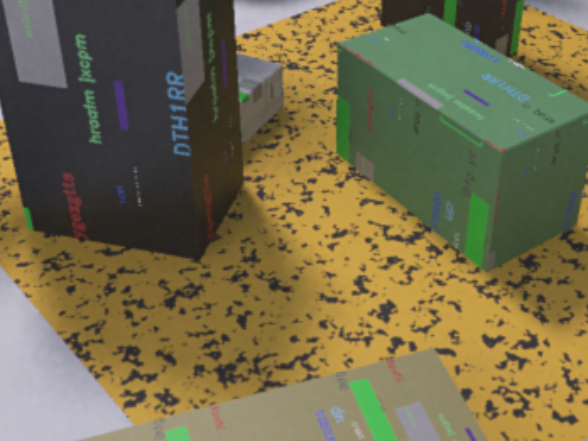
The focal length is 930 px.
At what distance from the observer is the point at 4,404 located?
411mm

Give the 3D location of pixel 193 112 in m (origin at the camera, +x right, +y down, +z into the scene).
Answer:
(-0.047, -0.050, 0.432)

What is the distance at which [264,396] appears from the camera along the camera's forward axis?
0.38 meters

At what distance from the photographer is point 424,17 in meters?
0.53

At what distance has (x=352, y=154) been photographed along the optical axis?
1.761ft

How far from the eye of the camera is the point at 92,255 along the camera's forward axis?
0.48 metres

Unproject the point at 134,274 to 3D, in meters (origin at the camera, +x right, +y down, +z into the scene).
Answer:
(-0.079, 0.027, 0.473)

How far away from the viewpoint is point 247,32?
0.68 meters

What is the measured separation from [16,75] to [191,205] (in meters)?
0.10

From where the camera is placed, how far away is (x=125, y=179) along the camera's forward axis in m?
0.46

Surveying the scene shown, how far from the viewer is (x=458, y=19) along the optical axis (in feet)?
2.04

